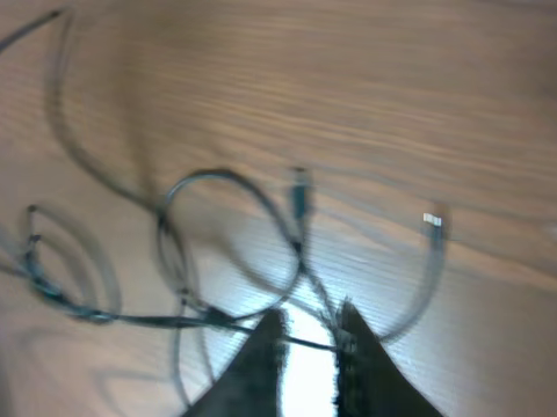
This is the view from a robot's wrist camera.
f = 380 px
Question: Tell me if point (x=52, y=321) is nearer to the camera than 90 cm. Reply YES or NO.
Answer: YES

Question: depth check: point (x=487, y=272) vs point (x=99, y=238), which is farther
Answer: point (x=99, y=238)

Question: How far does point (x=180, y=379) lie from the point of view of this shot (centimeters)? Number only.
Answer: 37.1

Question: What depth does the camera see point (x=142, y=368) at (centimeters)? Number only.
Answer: 38.8

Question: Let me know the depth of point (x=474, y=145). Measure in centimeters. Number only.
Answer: 26.6

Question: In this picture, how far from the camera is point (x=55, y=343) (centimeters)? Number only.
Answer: 43.2

